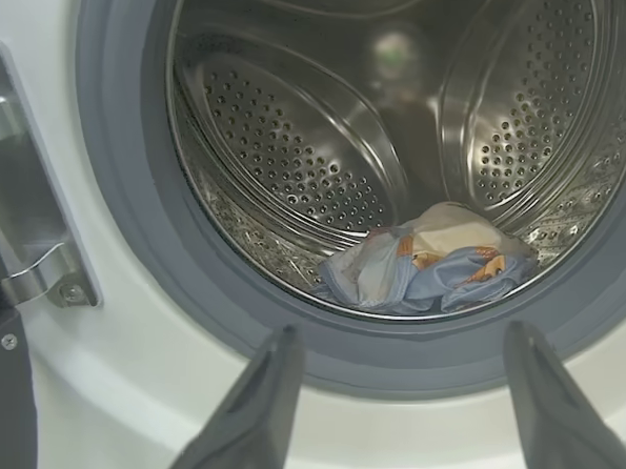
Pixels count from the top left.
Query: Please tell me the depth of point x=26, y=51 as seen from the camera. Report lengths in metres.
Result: 0.252
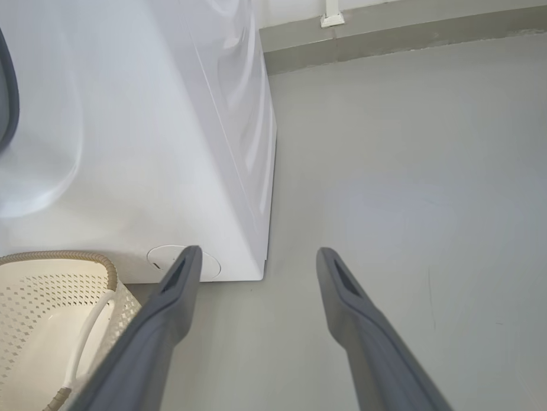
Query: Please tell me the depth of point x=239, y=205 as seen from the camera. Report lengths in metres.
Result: 0.336
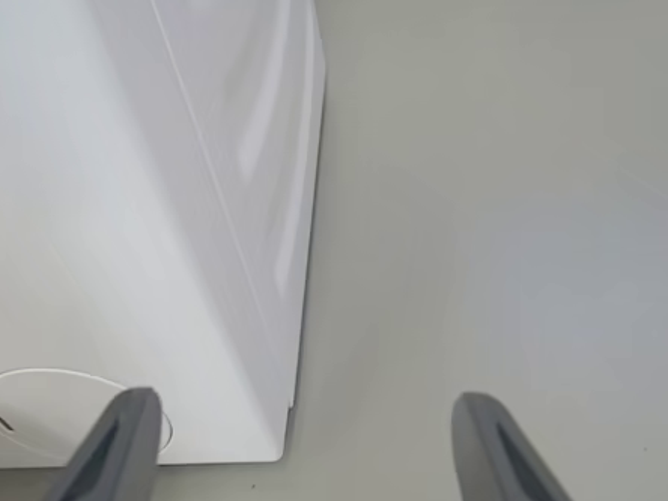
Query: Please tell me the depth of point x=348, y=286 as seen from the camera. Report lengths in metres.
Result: 0.526
